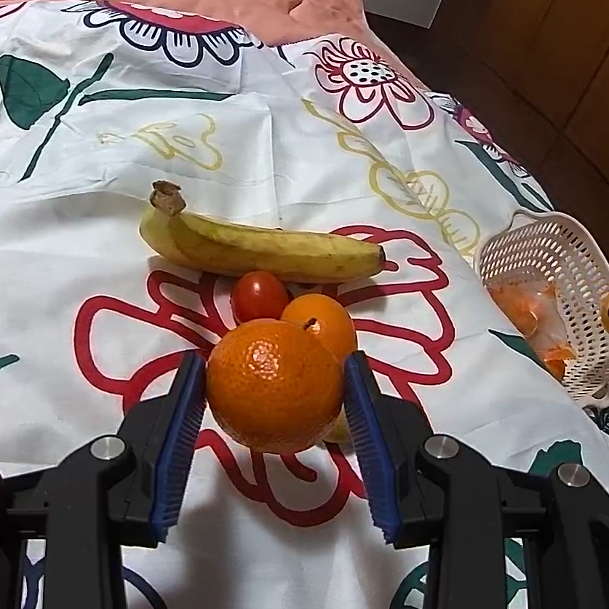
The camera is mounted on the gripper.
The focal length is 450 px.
If this photo were printed and then turned round through a full circle, which side would the banana located at <201, 243> be on, left or right?
=> Left.
Stitching this image onto the left end of a panorama, would the banana located at <201, 243> sit nearer the stitch line than the far edge?
=> No.
Splitting the image down the middle, would the left piece hold more or less of the white perforated basket located at <548, 246> than the right piece?
=> Less.
